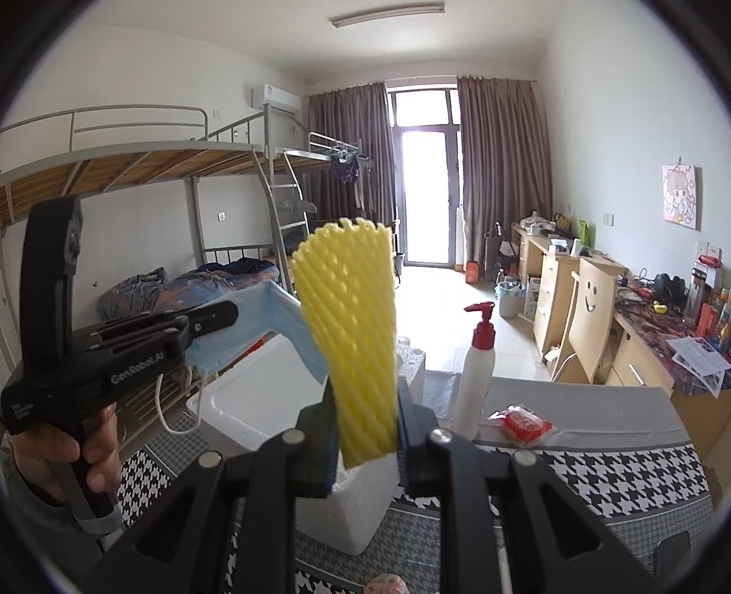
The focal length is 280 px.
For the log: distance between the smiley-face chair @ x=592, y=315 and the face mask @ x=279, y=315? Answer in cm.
I'd say 116.2 centimetres.
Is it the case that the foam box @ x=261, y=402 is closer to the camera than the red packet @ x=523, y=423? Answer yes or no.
Yes
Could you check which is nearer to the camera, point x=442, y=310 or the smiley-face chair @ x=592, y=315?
It's the smiley-face chair @ x=592, y=315.
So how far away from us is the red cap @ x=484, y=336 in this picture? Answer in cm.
The depth is 29.6 centimetres.
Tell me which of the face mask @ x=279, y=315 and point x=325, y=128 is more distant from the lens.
The more distant is point x=325, y=128.
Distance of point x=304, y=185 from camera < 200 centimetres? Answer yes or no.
No
